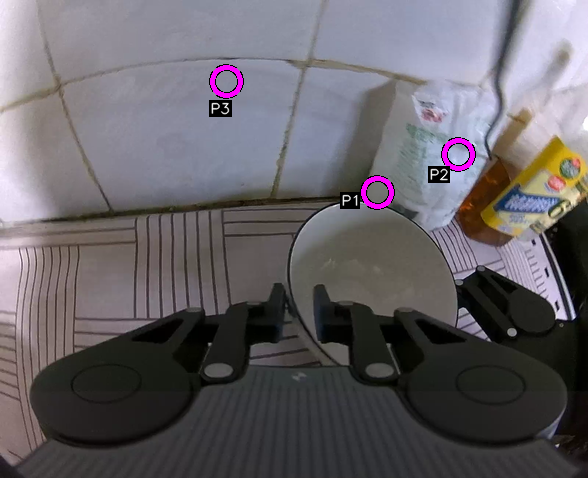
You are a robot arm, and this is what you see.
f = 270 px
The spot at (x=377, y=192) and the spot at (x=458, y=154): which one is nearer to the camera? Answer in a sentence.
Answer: The spot at (x=458, y=154) is closer.
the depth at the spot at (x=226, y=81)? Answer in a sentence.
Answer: I'd estimate 0.136 meters.
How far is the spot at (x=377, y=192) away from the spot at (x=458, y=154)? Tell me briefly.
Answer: Estimated: 0.074 meters.
